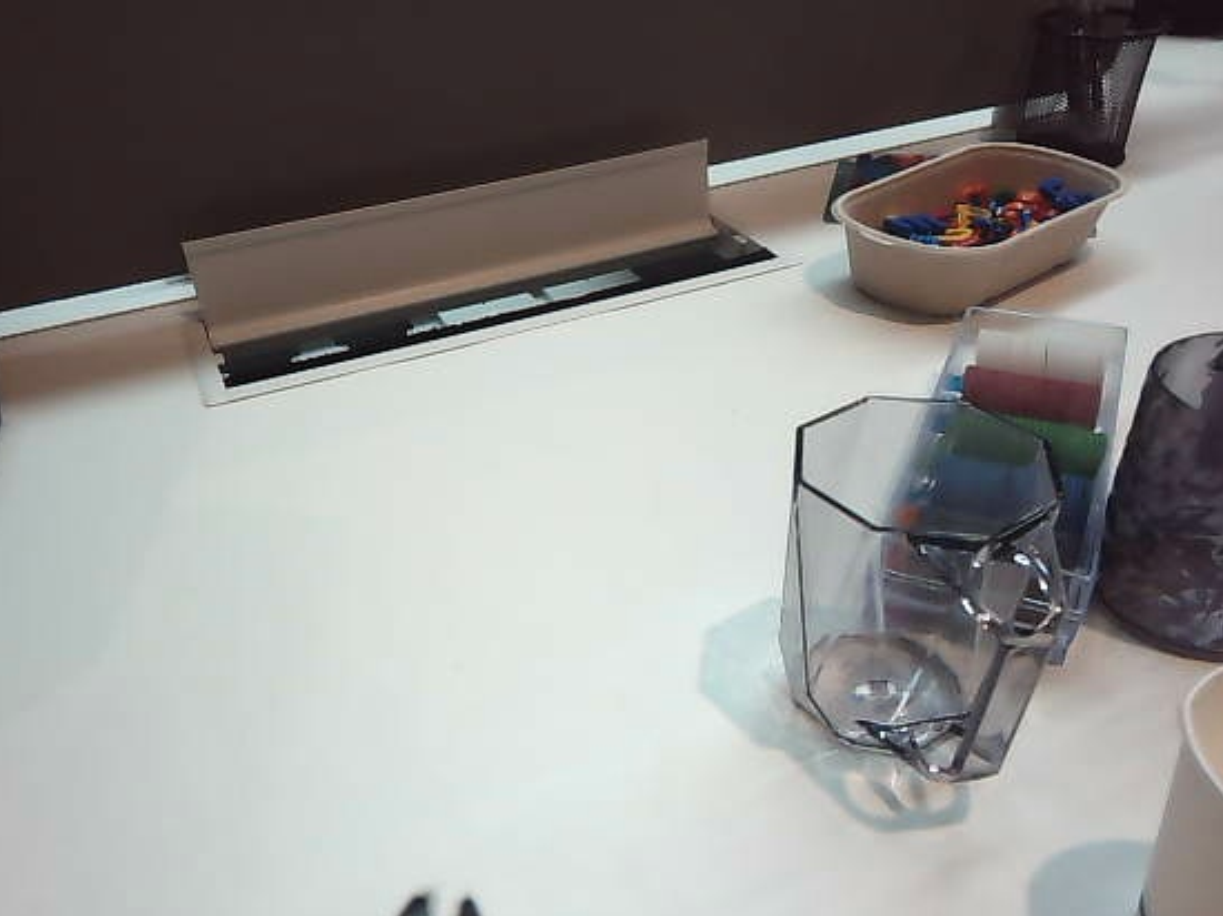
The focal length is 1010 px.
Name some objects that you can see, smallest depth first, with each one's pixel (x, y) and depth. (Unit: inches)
- thread spool: [966, 485], 13.3 in
- thread spool: [990, 390], 18.3 in
- clear plastic box: [1041, 345], 19.2 in
- black mesh pen holder: [1086, 76], 29.5 in

